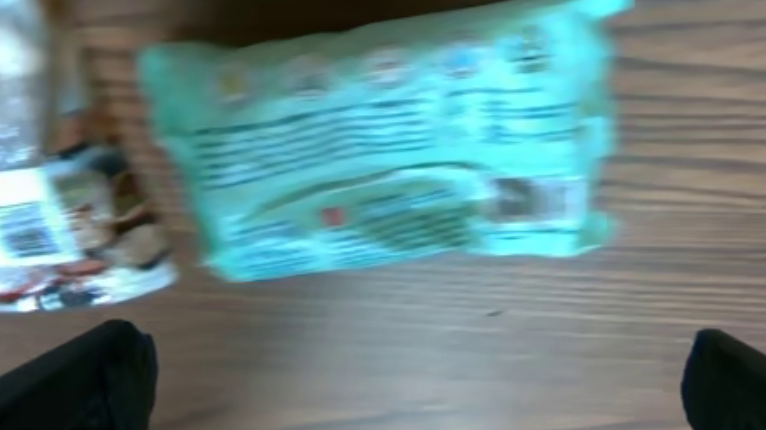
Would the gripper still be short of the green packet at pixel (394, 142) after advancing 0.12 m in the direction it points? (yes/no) No
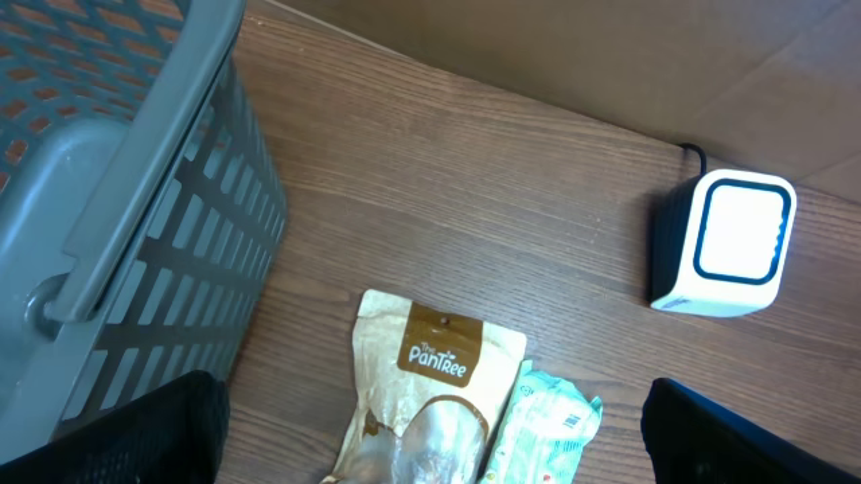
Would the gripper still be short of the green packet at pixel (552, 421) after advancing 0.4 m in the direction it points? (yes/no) No
